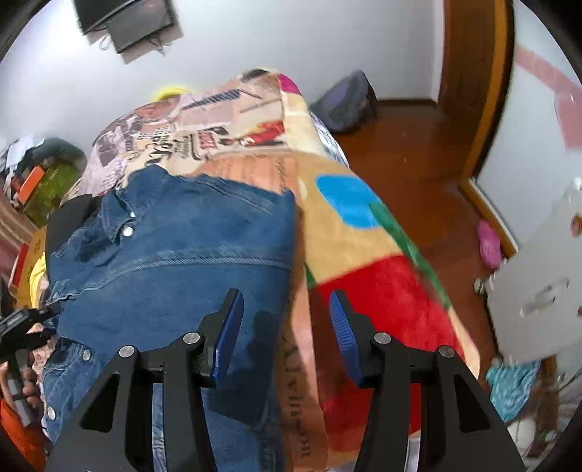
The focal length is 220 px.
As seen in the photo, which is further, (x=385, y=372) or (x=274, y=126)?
(x=274, y=126)

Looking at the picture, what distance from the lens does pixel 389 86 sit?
1.268 metres

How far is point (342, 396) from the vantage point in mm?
128

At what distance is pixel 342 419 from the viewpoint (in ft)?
0.383

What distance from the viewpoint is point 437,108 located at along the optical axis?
1318 mm

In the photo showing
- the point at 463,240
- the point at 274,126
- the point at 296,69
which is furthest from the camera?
the point at 296,69

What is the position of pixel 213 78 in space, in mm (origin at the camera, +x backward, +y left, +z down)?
(-1058, 430, -992)

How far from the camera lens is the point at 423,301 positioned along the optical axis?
0.546 feet

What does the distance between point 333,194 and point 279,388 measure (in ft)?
0.717

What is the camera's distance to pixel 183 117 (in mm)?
544

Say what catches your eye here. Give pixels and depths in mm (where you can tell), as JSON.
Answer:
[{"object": "white cabinet", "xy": [538, 287]}, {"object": "wooden floor", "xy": [411, 153], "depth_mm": 1056}, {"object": "dark bag", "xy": [346, 102], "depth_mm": 1077}, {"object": "blue denim jacket", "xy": [175, 247]}]

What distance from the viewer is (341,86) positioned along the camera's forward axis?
1062 mm

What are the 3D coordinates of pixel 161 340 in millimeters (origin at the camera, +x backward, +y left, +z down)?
(-134, 88, 72)

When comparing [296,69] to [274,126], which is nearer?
[274,126]

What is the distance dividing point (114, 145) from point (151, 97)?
0.851 metres

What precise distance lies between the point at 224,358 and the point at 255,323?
61 mm

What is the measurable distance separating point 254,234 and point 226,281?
5.4cm

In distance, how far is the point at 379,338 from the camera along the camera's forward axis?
0.073 m
